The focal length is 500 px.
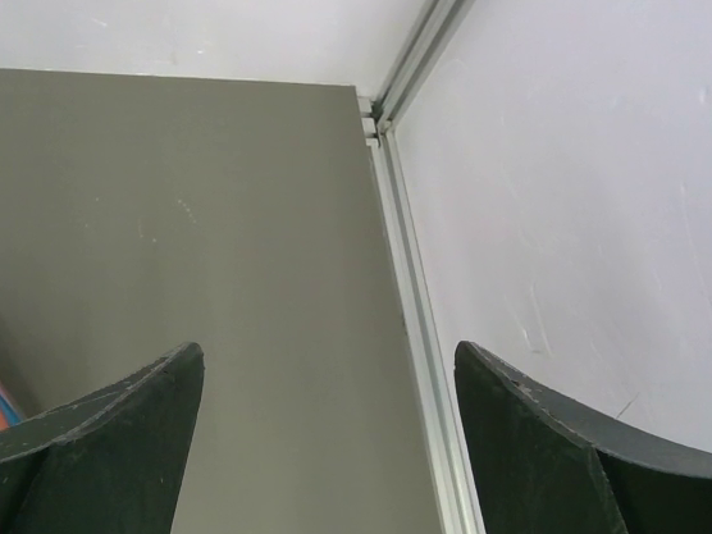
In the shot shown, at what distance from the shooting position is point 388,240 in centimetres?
56.2

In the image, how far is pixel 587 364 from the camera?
36.9 cm

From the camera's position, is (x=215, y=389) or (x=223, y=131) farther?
(x=223, y=131)

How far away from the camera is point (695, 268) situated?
0.950ft

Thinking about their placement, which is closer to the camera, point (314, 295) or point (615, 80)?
point (615, 80)

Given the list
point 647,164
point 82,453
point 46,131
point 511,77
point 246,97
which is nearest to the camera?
point 82,453

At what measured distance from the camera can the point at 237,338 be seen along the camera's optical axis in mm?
471

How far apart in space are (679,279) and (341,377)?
0.30 metres

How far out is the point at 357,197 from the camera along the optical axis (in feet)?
1.85

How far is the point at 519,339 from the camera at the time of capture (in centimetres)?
43.8

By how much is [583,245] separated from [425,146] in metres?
0.26

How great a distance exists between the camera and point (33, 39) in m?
0.47

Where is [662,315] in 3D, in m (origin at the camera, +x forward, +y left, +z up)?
(0.311, -0.189, -0.030)

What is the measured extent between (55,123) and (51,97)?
0.098 ft

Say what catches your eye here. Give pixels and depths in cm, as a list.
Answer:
- metal rail (424, 357): 53.8 cm

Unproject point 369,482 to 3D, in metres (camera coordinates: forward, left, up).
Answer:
(0.462, -0.012, -0.201)

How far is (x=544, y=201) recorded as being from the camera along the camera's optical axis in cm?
40.3

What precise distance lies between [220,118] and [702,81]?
1.417ft
